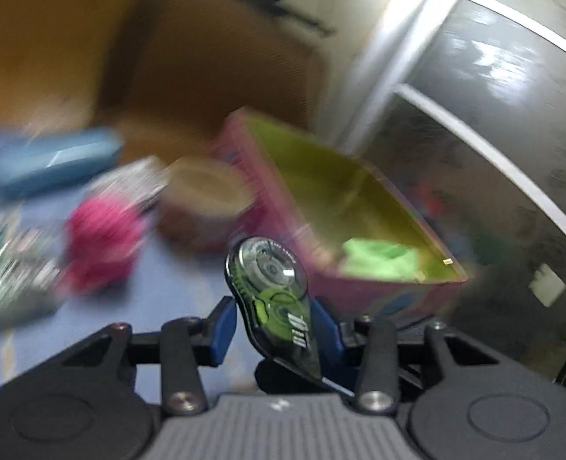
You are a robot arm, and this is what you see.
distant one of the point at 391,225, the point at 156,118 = The point at 391,225
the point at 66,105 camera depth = 334 mm
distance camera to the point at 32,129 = 300 mm
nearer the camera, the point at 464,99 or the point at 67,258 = The point at 67,258
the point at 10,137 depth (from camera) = 268 mm
